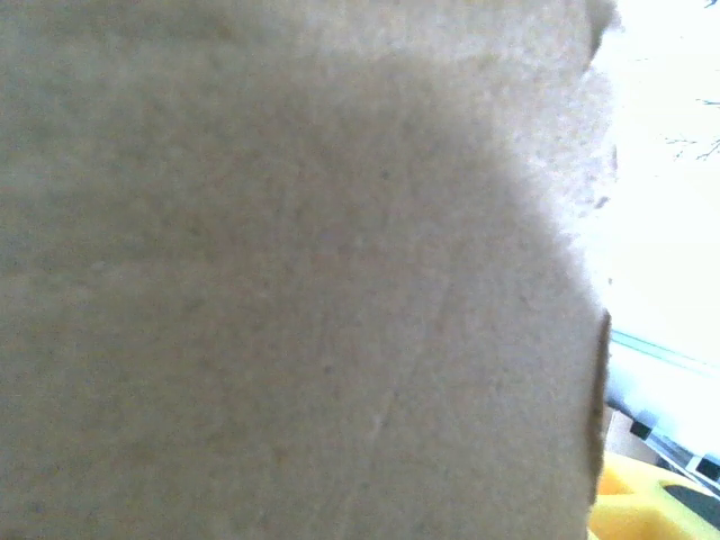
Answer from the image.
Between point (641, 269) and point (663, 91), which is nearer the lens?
point (663, 91)
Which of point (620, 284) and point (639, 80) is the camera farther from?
point (620, 284)
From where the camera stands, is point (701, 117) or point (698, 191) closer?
point (701, 117)
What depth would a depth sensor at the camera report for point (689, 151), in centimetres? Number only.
13.3
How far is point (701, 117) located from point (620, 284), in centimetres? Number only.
16.6
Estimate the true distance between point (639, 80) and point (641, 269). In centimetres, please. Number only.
13.8
